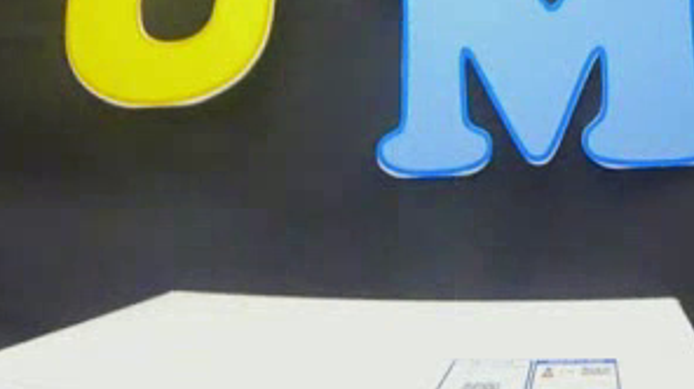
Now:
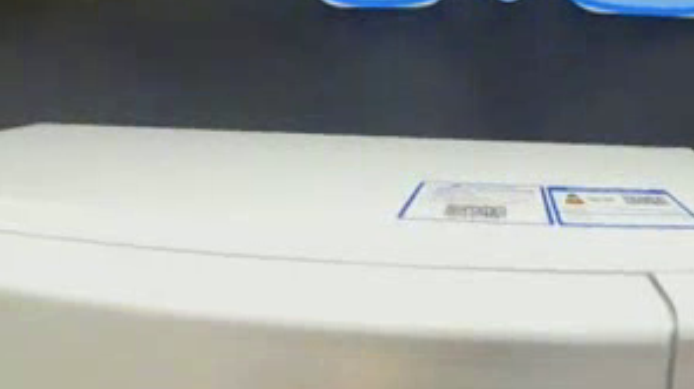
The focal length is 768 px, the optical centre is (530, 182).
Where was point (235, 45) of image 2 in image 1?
[323, 206]
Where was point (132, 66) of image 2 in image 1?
[238, 224]
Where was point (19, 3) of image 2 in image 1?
[134, 170]
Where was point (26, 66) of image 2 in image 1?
[147, 223]
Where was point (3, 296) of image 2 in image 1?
out of view
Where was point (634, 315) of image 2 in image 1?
out of view
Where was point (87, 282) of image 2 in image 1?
out of view
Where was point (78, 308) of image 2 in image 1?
out of view
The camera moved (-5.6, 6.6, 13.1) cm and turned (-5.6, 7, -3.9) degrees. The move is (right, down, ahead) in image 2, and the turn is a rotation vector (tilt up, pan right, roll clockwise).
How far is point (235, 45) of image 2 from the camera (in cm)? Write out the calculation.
Match in image 1: (323, 206)
Lens distortion: too large to triangulate
Depth by eye ≈ 57.5 cm
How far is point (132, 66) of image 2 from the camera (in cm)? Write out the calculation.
Match in image 1: (238, 224)
Lens distortion: too large to triangulate
Depth by eye ≈ 57.4 cm
